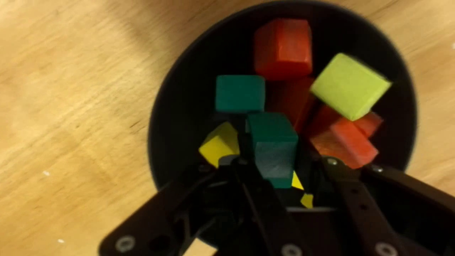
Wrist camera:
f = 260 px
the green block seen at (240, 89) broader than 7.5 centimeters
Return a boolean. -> False
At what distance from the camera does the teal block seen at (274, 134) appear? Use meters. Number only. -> 0.148
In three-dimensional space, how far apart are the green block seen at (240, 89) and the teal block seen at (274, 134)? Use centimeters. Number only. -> 4.3
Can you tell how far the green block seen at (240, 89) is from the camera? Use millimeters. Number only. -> 173
